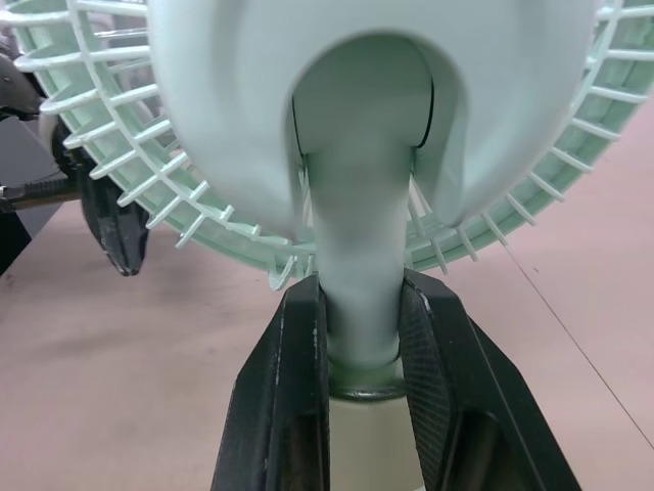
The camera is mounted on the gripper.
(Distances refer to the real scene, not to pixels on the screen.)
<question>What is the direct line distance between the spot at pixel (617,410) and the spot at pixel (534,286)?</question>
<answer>88 mm.</answer>
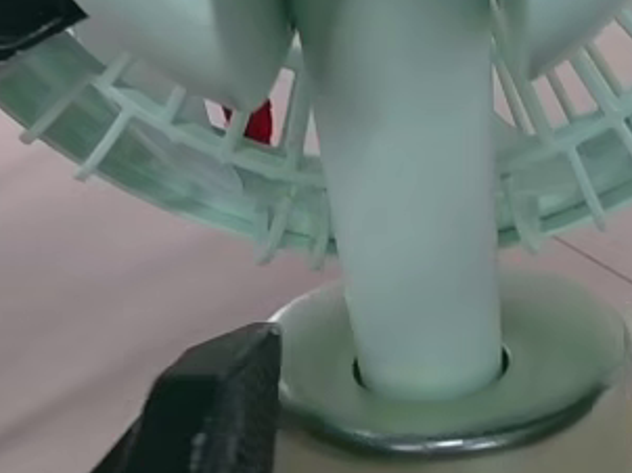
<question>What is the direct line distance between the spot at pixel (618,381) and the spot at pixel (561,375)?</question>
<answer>7 mm.</answer>
